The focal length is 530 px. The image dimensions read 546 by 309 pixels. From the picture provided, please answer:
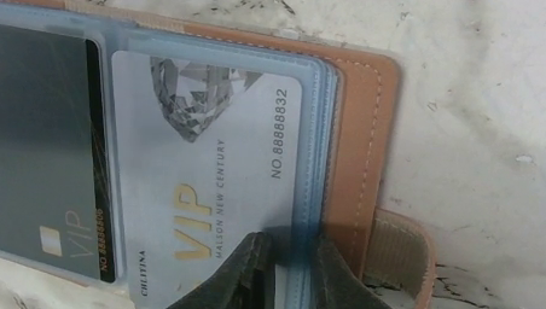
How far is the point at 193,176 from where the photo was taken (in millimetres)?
152

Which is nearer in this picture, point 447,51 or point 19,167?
point 447,51

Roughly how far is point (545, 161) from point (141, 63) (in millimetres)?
106

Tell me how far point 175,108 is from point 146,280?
0.06 meters

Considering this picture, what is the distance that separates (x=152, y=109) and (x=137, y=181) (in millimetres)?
25

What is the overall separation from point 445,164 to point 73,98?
11.0 cm

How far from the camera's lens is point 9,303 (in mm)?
235

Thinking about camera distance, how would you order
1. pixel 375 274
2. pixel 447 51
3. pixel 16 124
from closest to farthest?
pixel 447 51, pixel 375 274, pixel 16 124

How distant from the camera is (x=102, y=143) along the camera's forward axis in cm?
16.4

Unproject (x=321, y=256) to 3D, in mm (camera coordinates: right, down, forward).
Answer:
(11, 24, 120)

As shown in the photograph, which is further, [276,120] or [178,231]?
[178,231]

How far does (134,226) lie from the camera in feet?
0.55

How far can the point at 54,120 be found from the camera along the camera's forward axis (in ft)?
0.55

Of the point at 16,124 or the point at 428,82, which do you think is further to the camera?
the point at 16,124

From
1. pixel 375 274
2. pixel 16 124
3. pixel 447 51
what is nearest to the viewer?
pixel 447 51

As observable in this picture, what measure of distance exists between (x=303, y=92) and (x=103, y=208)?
3.25 inches

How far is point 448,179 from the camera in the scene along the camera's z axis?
0.13m

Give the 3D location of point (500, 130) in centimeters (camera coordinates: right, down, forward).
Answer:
(5.4, -0.6, 12.2)

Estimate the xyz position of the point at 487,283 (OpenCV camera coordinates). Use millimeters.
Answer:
(58, 34, 135)

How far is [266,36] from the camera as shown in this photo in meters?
0.14

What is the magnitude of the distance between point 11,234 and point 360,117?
0.14 m

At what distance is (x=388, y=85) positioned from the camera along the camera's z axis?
12.8 centimetres

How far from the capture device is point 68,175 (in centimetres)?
17.5
